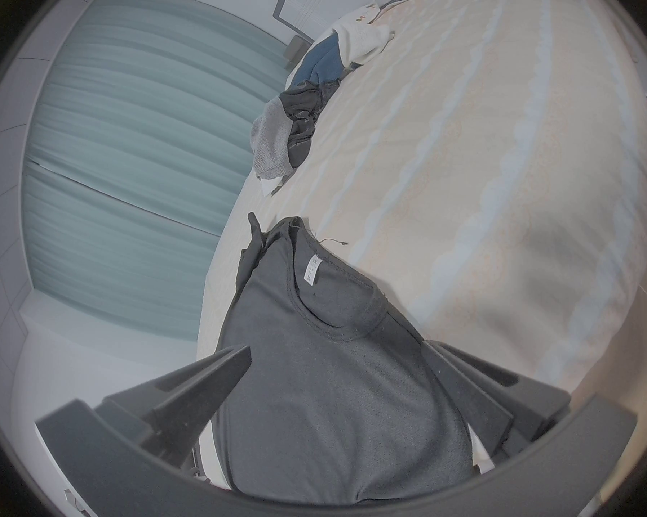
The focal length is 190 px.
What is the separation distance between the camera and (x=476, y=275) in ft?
0.27

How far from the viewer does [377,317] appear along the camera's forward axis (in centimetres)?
12.7

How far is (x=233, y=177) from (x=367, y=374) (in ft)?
5.44

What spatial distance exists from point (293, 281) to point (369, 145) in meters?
0.19

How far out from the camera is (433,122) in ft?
0.42

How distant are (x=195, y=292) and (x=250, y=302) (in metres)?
1.95

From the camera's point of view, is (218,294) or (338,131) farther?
(218,294)

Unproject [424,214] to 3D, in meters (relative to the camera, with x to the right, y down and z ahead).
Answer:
(0.071, -0.031, 0.120)

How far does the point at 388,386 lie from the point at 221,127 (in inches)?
67.22

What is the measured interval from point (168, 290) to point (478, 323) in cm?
235.1

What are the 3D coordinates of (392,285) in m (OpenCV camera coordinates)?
(0.049, 0.020, 0.127)

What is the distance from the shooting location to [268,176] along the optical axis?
0.37 m

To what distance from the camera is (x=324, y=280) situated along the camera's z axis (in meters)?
0.18

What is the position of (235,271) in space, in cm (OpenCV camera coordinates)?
(-26.4, 3.9, 53.1)

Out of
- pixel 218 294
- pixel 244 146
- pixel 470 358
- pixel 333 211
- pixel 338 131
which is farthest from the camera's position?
pixel 244 146

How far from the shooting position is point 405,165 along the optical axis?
14.4cm

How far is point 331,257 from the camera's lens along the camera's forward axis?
18.2 centimetres

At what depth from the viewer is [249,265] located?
0.36m

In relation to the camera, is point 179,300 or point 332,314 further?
point 179,300

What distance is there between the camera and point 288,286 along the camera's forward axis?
0.765 feet

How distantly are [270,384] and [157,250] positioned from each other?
191.4 cm

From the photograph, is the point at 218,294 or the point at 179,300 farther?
the point at 179,300

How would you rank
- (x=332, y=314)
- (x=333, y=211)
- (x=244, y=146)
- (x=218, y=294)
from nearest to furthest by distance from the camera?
(x=332, y=314) → (x=333, y=211) → (x=218, y=294) → (x=244, y=146)
